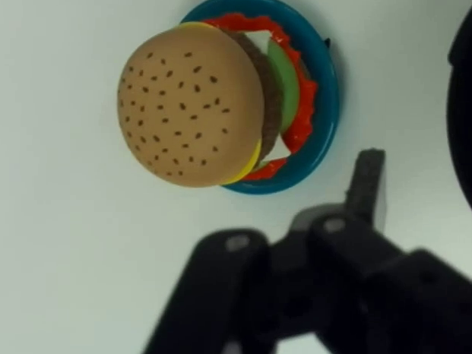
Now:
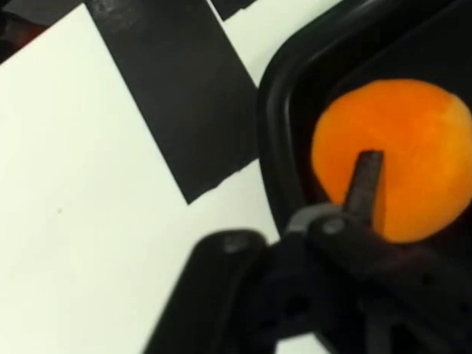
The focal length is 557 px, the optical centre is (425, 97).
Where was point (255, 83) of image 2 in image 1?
out of view
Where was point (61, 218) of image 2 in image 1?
out of view
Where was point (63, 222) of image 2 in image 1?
out of view
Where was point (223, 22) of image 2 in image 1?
out of view
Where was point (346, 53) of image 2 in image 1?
out of view
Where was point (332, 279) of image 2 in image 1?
on the gripper
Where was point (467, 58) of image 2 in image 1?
out of view
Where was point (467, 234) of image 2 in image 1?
out of view
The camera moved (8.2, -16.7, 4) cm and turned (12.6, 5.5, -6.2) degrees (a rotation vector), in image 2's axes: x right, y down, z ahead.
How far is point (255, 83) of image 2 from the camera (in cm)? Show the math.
Same point in image 1: out of view, so can't triangulate
Estimated depth ≈ 23.2 cm
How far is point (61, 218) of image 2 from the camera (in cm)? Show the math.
Same point in image 1: out of view, so can't triangulate
Estimated depth ≈ 24.1 cm
